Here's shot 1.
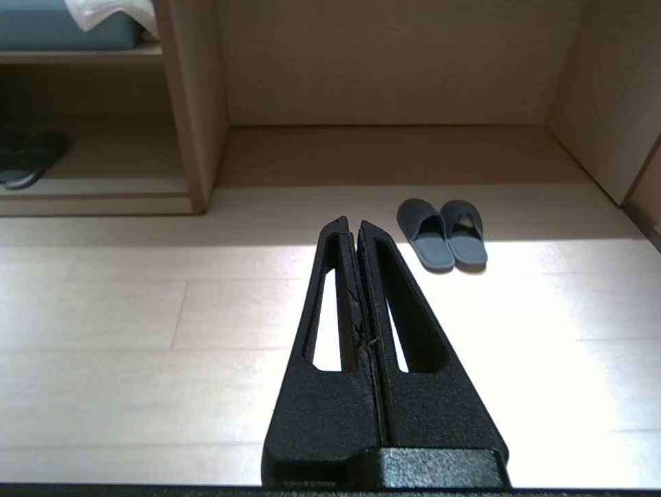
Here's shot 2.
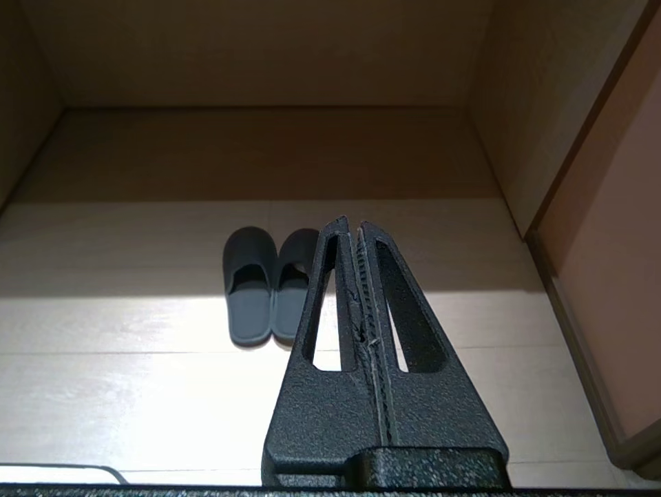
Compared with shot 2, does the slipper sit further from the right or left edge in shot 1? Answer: left
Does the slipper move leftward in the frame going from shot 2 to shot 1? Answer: no
